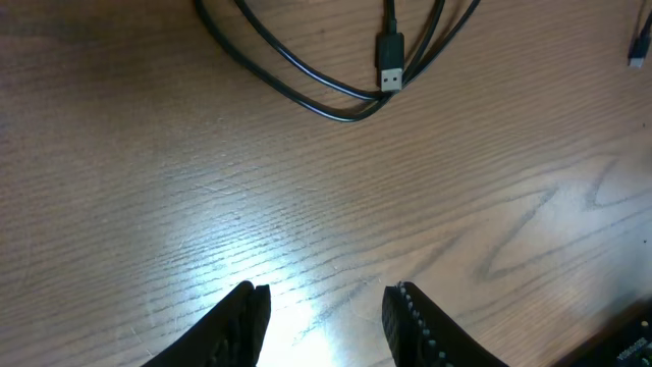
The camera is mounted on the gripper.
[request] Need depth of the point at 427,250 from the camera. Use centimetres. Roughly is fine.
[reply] 25 centimetres
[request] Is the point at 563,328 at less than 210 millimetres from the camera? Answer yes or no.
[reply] no
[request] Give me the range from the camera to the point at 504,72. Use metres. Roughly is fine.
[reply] 0.25 metres
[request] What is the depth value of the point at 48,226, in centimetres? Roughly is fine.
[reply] 16 centimetres
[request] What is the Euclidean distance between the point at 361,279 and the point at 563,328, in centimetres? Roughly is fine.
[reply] 26 centimetres
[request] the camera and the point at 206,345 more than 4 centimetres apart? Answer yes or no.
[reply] yes
